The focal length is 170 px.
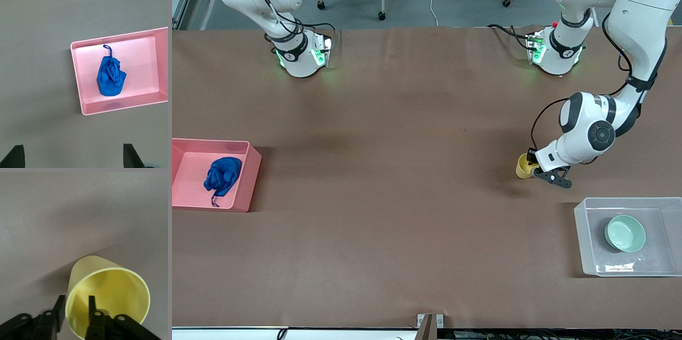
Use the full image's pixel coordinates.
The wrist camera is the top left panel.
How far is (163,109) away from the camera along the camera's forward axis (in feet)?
2.182

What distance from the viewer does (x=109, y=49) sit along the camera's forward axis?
24.44 inches

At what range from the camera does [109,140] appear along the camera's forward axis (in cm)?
68.3

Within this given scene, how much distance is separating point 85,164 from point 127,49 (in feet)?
1.642

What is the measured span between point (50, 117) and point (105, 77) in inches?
10.51

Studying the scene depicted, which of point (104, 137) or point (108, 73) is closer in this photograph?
point (108, 73)

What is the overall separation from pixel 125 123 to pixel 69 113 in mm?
231

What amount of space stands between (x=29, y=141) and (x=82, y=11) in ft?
1.778

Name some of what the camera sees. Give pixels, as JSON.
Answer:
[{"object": "bin", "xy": [80, 81]}]

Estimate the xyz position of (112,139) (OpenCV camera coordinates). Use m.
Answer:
(0.116, 0.227, 0.682)

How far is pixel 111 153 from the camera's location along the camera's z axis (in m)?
0.693

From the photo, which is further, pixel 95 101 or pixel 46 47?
pixel 95 101

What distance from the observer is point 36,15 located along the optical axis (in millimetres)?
594

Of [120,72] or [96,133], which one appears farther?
[96,133]

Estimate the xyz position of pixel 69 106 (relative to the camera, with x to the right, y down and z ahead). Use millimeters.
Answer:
(-58, 89, 655)

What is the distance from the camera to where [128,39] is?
0.613 meters

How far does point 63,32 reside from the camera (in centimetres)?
60.6

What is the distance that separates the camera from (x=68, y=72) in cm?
63.1
